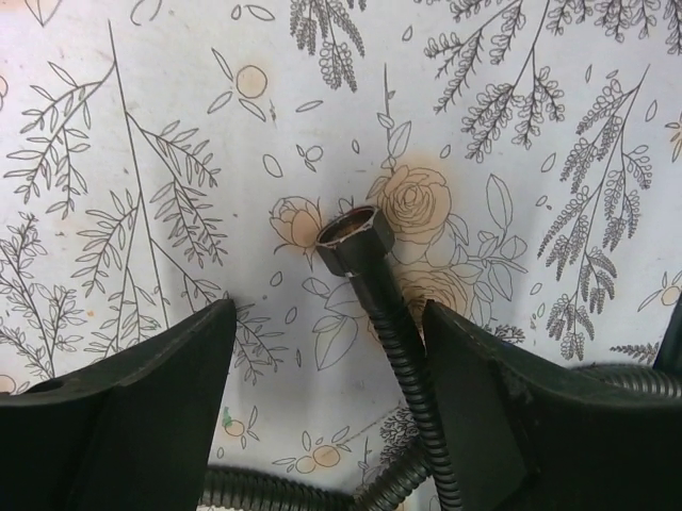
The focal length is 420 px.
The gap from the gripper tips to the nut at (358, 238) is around 0.034 meters.
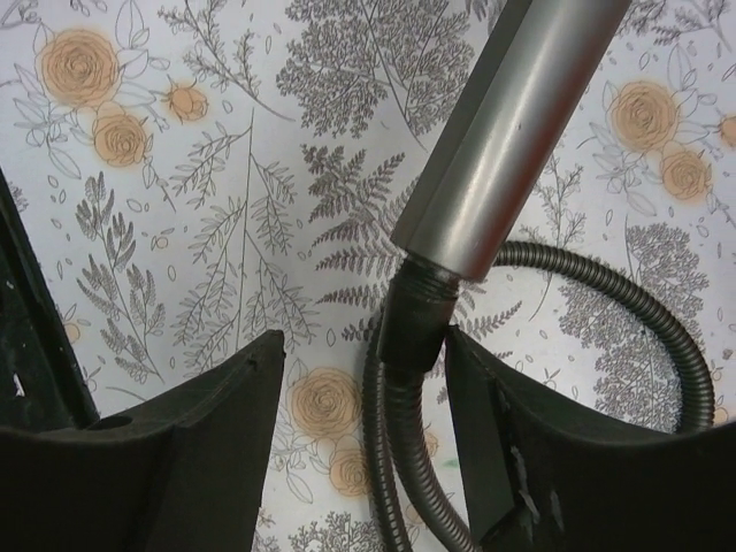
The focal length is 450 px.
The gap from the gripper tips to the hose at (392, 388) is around 0.019 meters.
